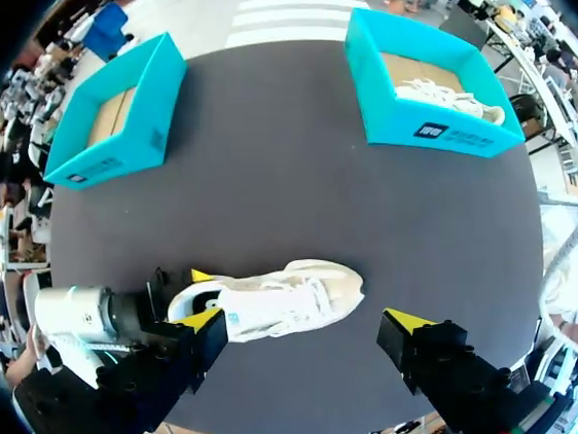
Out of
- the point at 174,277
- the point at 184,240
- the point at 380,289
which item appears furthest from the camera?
the point at 184,240

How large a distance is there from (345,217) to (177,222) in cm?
30.5

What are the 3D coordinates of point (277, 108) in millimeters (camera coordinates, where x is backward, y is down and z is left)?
(-394, -217, 26)

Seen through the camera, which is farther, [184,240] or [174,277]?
[184,240]

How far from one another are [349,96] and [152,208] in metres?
0.46

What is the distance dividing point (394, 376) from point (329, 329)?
18.8 cm

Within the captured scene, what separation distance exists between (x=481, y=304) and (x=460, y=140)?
14.55 inches

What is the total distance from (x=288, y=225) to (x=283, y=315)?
153mm

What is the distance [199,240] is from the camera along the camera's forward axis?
14.29 inches

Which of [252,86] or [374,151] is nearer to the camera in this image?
[374,151]

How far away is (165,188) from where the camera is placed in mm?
381

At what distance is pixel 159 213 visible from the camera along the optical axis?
37.4 centimetres

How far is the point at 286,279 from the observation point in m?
0.28

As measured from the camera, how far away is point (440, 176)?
362 millimetres

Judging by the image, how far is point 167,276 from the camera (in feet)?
0.97

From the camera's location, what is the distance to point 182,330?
2.84 inches

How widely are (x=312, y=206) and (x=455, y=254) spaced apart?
0.31 m

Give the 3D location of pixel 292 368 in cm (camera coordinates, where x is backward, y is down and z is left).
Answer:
(-32.2, 27.3, -0.2)

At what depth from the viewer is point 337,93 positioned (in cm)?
39.5

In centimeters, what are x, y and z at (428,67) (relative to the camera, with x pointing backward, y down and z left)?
(-40.2, -43.2, -37.3)

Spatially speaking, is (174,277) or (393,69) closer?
(174,277)

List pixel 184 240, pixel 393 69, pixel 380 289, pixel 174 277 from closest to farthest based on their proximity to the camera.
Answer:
pixel 174 277, pixel 380 289, pixel 184 240, pixel 393 69

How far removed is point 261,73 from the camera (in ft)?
1.35
